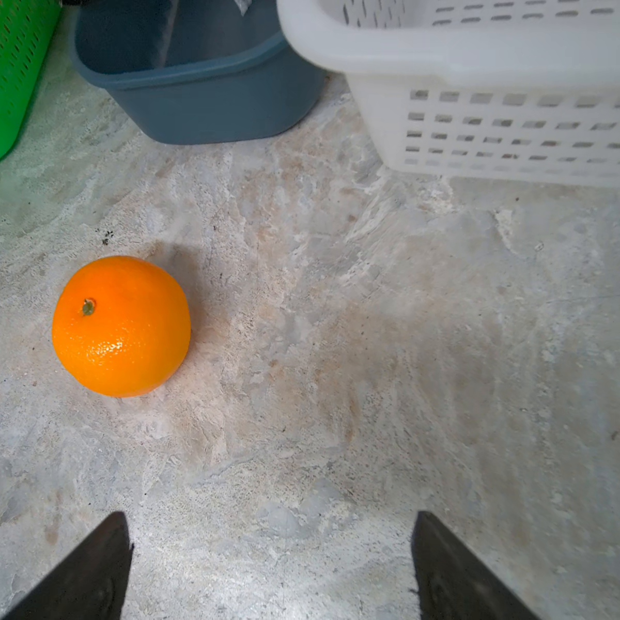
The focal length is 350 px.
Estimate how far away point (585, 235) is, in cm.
17.3
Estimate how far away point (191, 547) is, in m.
0.194
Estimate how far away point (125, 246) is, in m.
0.258
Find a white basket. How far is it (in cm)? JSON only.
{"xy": [558, 91], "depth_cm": 9.6}
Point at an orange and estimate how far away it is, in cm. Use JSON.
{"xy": [121, 334], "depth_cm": 17.9}
